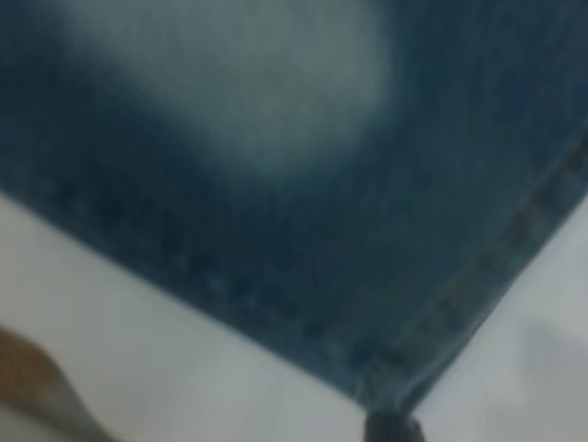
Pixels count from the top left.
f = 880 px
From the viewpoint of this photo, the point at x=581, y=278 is 33 centimetres away.
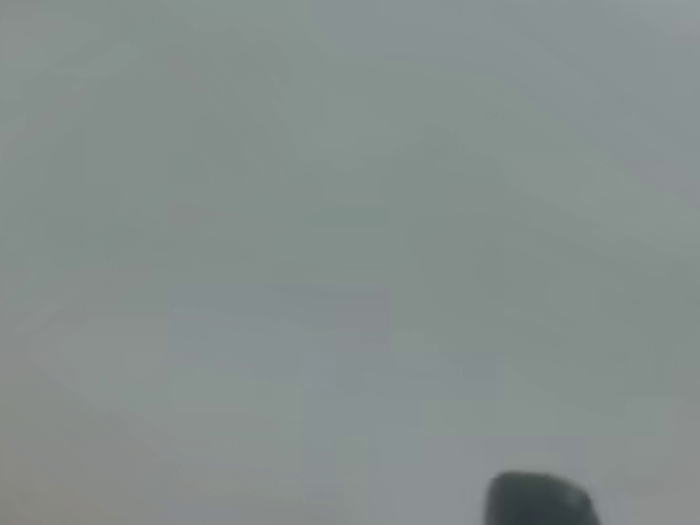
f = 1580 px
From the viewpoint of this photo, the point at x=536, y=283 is 44 centimetres away.
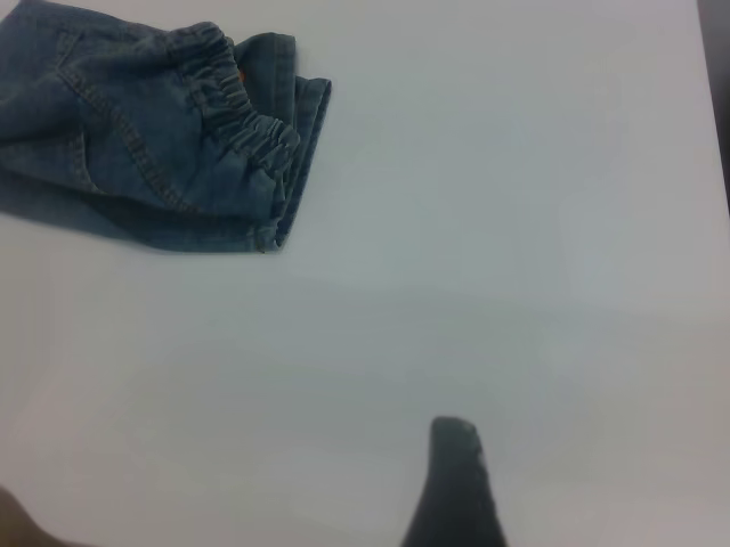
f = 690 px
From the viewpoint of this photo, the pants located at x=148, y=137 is 48 centimetres away.
